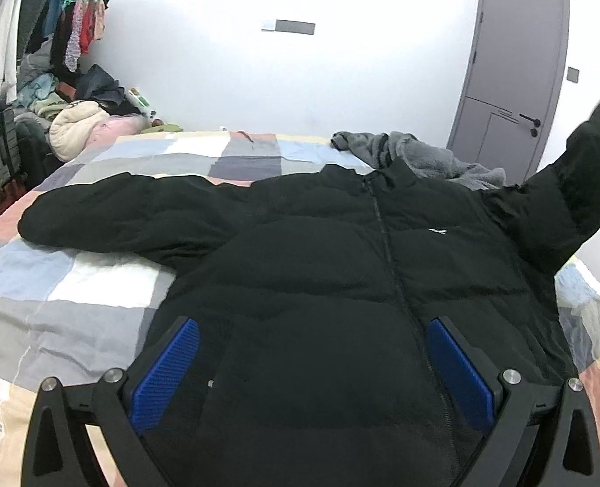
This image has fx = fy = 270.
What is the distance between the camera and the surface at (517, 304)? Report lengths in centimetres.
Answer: ~30 centimetres
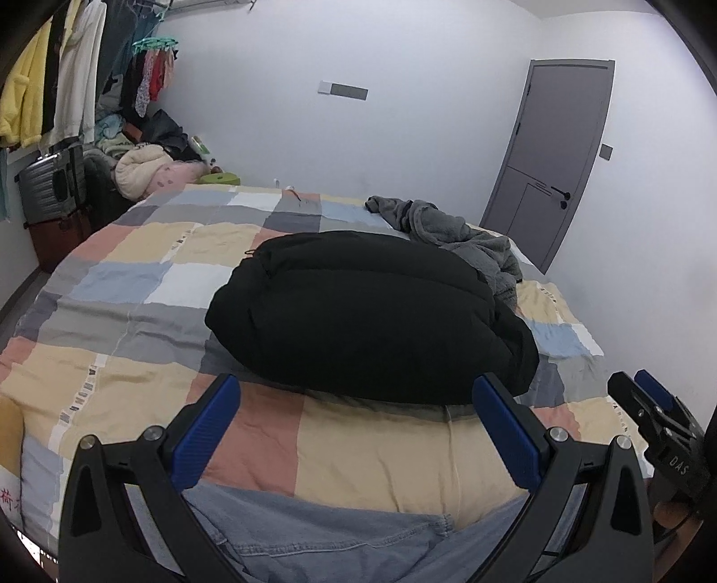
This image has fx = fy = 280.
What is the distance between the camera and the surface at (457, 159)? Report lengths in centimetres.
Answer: ~184 centimetres
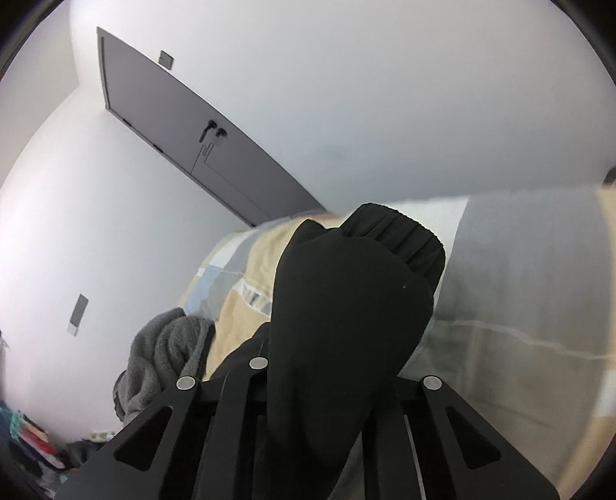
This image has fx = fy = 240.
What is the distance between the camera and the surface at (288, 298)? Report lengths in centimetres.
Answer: ~8 centimetres
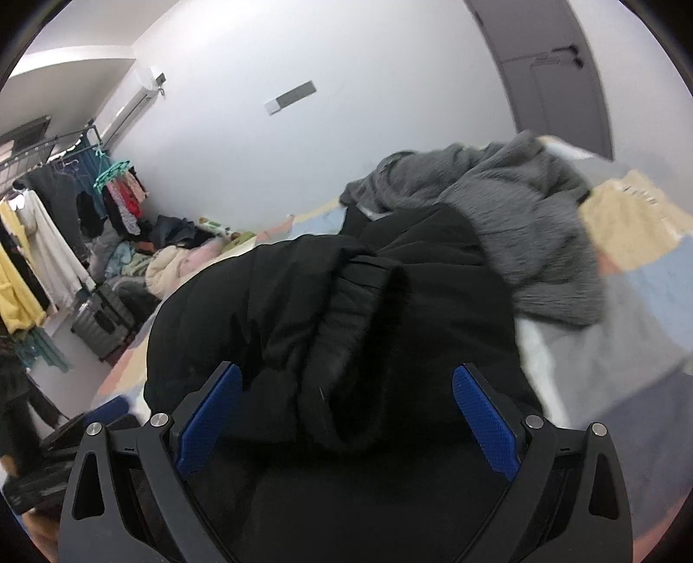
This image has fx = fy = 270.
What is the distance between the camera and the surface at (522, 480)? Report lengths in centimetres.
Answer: ~4 centimetres
